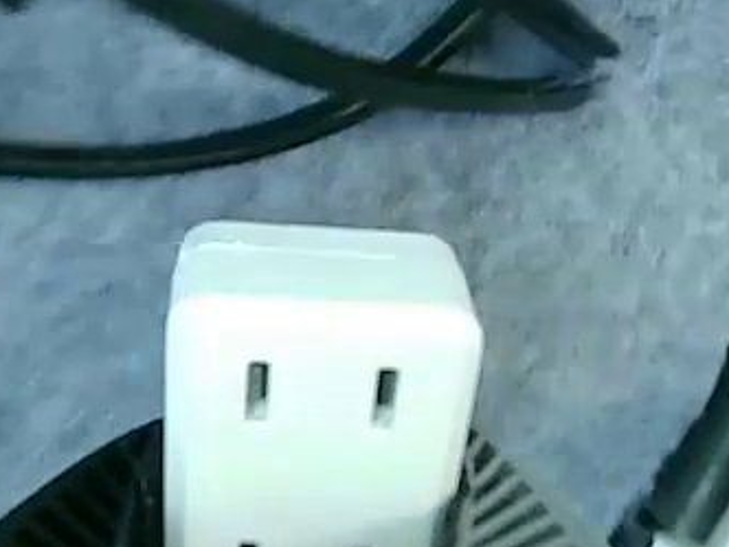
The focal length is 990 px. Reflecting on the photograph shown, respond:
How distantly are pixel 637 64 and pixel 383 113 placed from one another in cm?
3.6

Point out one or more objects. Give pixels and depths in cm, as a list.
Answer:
- white outlet socket (315, 425): 10.4 cm

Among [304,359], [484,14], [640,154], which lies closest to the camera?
[304,359]

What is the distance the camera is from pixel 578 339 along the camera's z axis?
0.509 feet

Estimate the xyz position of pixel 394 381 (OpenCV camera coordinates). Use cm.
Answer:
(0.3, 1.1, 10.3)

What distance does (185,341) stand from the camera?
0.099 meters

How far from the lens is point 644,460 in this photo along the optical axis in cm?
17.4

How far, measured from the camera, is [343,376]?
10.1cm

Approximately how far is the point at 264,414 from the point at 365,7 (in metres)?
0.049

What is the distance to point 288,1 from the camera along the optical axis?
0.373 ft

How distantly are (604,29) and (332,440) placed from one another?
65 millimetres

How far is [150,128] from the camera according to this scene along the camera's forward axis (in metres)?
0.114

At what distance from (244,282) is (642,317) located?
3.12 inches

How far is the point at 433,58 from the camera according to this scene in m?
0.120

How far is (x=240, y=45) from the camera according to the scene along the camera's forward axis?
9.4 centimetres

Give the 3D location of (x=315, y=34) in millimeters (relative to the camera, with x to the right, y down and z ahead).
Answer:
(-6, -28, 117)

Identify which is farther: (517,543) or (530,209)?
(530,209)

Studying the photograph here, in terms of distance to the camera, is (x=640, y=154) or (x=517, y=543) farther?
(x=640, y=154)
